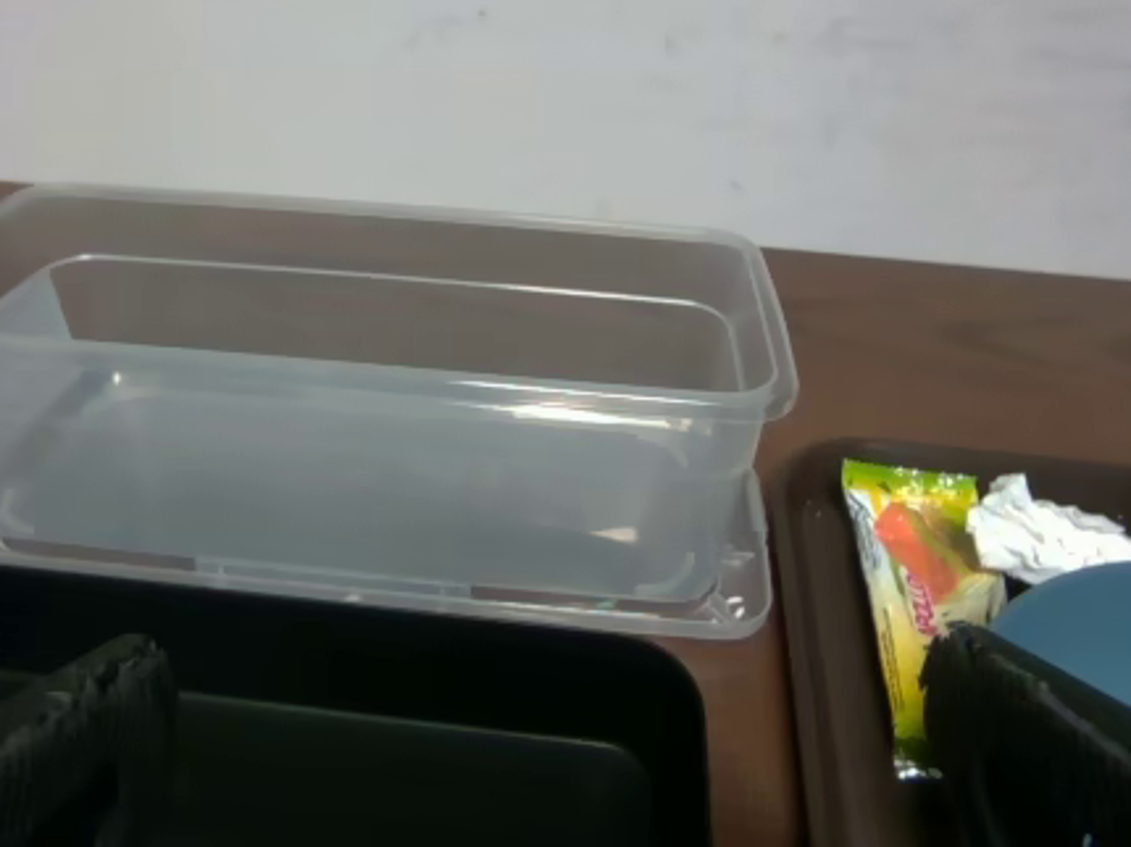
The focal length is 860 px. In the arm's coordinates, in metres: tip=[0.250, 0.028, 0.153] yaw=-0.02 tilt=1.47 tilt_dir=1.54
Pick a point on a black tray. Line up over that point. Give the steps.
Black tray: pixel (385, 727)
Spot straight below the gripper: below the image
Gap right in the image ≈ -0.042 m
Gap up in the image ≈ 0.106 m
Image right, in the arm's axes = (cos(yaw), sin(yaw)) = (cos(-0.02), sin(-0.02)) = (1.000, -0.020)
Image up, in the arm's axes = (-sin(yaw), cos(yaw)) = (0.020, 1.000)
Move = gap right * image right + gap up * image up = -0.042 * (1.000, -0.020) + 0.106 * (0.020, 1.000) = (-0.040, 0.107) m
Goal = tip + move = (0.250, 0.028) + (-0.040, 0.107) = (0.210, 0.135) m
Distance to move = sqrt((-0.040)^2 + 0.107^2) = 0.114 m
Already lined up (within 0.02 m)? 0.114 >= 0.02, so no
